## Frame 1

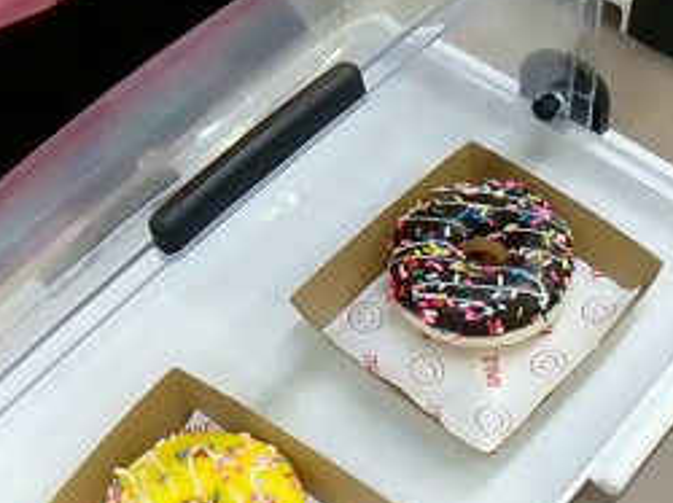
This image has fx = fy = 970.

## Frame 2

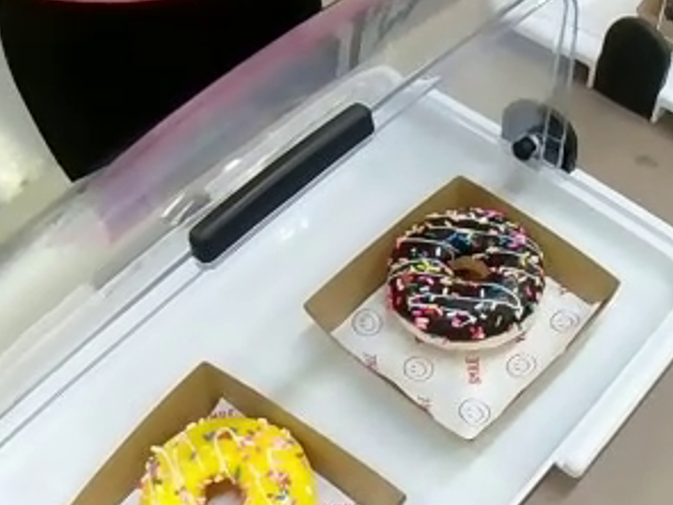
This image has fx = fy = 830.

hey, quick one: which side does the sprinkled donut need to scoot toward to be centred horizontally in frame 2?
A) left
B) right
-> A)
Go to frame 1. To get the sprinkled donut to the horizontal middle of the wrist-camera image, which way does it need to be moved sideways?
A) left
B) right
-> A)
